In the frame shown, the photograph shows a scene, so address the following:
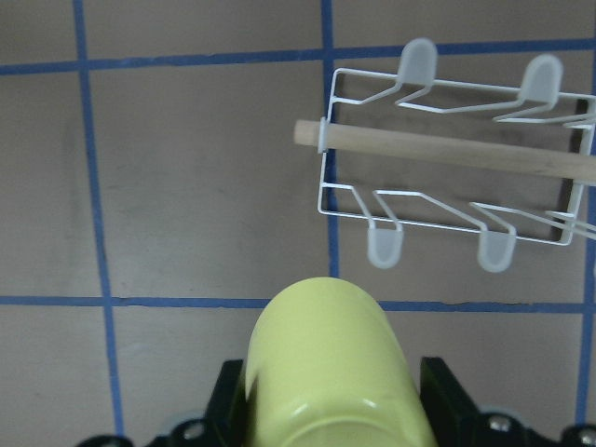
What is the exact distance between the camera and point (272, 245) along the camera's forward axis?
1.396 ft

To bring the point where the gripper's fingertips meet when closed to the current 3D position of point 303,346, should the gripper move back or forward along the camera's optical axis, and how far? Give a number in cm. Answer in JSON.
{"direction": "back", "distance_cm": 2.2}

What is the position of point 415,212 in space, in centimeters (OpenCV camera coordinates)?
(10.6, -0.8, 40.6)

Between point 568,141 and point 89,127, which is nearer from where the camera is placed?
point 568,141

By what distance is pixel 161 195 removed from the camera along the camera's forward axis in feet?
1.408

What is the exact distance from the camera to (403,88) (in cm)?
39.2

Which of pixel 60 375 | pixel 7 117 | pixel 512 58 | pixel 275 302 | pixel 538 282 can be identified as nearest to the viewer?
pixel 275 302

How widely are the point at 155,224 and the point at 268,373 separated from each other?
1.091 feet

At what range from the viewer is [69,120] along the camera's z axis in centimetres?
42.7

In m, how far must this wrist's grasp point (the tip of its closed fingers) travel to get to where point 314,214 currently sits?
0.266

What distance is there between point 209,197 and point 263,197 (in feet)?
0.174

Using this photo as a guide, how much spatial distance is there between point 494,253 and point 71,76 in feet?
1.348

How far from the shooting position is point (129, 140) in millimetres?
424

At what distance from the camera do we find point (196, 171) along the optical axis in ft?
1.385

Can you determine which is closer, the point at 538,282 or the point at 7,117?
the point at 538,282

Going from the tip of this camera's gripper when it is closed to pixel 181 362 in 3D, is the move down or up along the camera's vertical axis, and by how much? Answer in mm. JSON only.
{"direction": "down", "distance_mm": 90}

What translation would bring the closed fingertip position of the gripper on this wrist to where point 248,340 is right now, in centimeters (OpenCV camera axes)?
(-6.8, 6.3, 28.3)

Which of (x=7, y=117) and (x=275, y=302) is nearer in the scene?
(x=275, y=302)

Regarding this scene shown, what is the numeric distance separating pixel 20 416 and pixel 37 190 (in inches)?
10.31

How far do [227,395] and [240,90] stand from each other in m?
0.331

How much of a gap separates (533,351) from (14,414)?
562 millimetres

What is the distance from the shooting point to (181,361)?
45.4 centimetres

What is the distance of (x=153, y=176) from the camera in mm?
427

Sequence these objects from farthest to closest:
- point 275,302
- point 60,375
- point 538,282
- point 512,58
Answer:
point 60,375 > point 538,282 > point 512,58 > point 275,302

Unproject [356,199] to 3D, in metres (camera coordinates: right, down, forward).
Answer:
(0.050, -0.020, 0.409)

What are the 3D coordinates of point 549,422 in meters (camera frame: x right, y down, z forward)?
(0.244, 0.200, 0.424)

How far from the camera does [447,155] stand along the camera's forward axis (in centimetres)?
23.0
